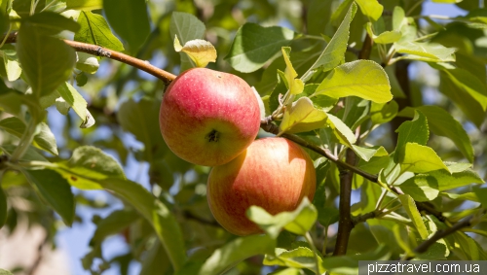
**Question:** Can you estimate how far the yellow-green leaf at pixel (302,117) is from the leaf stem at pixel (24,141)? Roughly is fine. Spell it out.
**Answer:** eighteen centimetres

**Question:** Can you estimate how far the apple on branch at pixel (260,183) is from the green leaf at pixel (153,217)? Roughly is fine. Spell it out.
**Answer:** nine centimetres

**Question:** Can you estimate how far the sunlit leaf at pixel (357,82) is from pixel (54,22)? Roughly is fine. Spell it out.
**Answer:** twenty-one centimetres

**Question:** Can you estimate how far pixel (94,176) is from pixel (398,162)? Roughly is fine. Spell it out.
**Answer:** twenty-one centimetres

